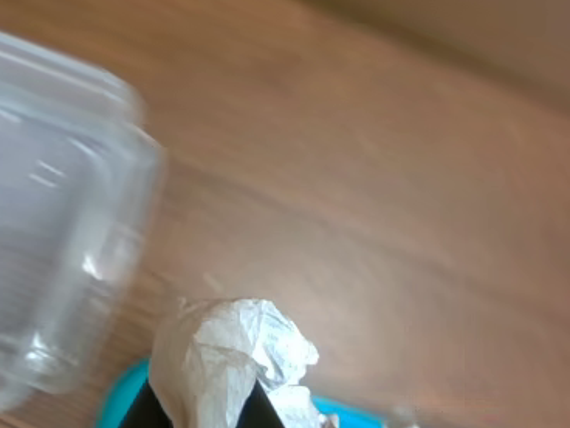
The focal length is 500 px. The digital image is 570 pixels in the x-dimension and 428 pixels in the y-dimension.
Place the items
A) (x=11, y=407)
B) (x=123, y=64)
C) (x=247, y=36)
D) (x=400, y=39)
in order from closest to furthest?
1. (x=11, y=407)
2. (x=123, y=64)
3. (x=247, y=36)
4. (x=400, y=39)

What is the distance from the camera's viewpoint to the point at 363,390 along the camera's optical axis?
36.7 cm

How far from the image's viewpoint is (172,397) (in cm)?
7.2

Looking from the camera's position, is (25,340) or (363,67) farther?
(363,67)

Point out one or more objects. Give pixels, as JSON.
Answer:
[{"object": "crumpled white paper ball", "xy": [225, 366]}]

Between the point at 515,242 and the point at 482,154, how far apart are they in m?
0.07

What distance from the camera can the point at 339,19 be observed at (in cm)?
41.8

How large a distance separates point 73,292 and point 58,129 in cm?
12.1

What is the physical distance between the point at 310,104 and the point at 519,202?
178mm

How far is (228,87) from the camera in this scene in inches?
15.27

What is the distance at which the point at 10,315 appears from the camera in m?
0.32

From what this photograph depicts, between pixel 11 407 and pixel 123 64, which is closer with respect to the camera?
pixel 11 407

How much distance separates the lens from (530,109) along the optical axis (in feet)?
1.43

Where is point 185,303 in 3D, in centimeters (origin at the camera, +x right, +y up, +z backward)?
(-7.1, -6.3, -35.0)

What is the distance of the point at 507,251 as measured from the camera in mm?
410

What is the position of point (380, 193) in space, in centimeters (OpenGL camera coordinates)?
(7.0, 1.6, -39.7)

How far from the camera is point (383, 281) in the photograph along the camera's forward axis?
0.39 m

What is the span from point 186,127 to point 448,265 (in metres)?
0.22
